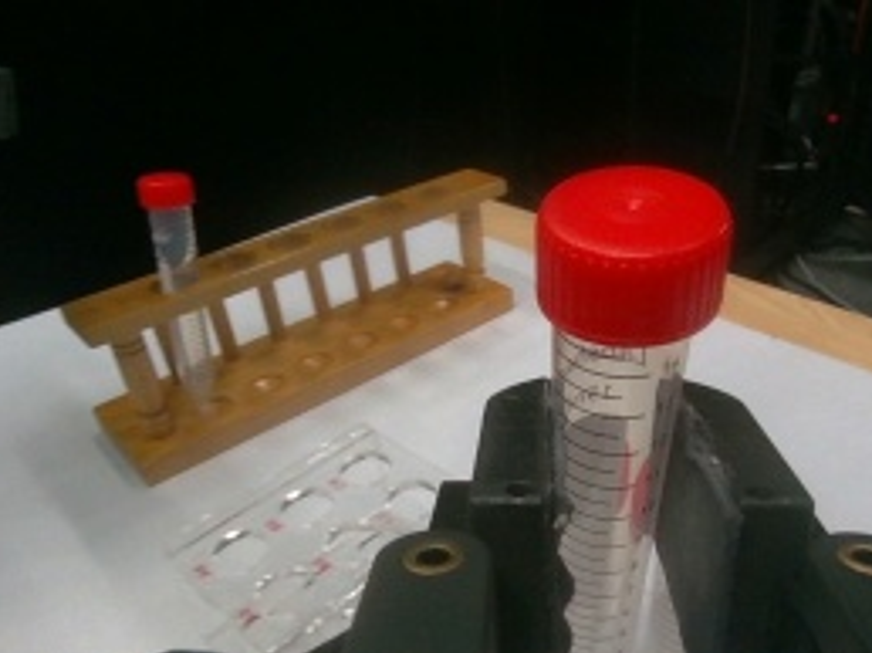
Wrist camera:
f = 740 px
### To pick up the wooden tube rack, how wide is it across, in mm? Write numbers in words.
eighty-eight millimetres

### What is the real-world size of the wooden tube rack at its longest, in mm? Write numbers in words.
two hundred sixteen millimetres

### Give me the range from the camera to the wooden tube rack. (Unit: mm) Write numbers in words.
four hundred seventeen millimetres

